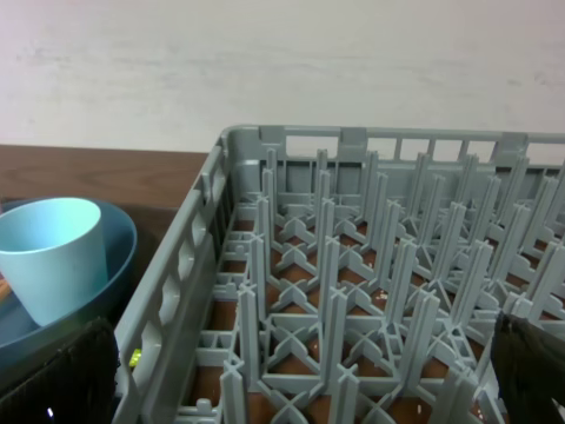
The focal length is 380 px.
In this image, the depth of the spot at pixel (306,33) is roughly 20.2 inches.
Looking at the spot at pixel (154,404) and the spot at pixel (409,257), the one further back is the spot at pixel (409,257).
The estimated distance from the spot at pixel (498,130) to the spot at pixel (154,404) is 22.0 inches.
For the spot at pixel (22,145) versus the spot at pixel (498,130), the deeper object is the spot at pixel (22,145).
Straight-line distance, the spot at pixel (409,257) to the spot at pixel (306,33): 14.6 inches.
